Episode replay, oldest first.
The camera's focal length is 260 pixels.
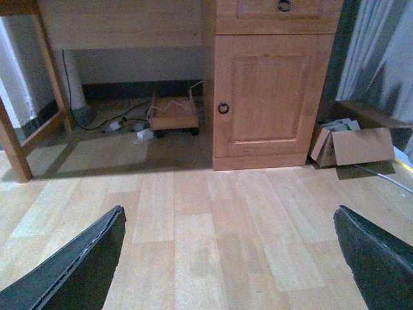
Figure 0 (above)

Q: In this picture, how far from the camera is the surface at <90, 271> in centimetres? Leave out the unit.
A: 8
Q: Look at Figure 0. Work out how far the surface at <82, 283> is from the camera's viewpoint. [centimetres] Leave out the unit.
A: 7
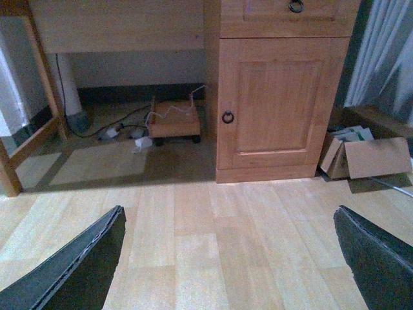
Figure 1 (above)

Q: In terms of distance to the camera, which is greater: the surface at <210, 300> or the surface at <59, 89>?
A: surface at <59, 89>
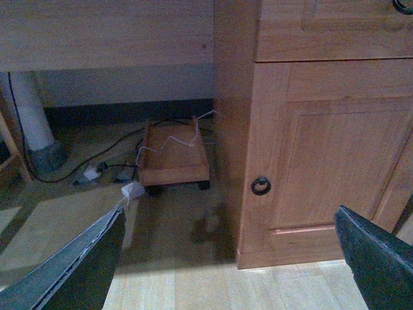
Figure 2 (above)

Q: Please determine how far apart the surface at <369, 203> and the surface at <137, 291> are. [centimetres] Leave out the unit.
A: 59
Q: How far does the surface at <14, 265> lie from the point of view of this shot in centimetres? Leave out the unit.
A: 70
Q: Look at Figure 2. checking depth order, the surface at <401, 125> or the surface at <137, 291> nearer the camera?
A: surface at <401, 125>
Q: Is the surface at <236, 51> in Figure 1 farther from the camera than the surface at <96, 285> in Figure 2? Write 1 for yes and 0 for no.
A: 1
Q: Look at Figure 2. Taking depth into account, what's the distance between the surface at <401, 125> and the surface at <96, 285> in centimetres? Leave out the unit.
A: 58
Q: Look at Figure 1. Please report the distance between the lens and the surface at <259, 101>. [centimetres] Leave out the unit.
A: 90
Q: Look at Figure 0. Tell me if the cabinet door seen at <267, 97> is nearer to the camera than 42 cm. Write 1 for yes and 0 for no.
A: 0
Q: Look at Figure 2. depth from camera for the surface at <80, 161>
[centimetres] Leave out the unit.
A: 121
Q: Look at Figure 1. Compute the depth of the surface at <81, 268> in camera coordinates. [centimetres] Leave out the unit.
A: 7
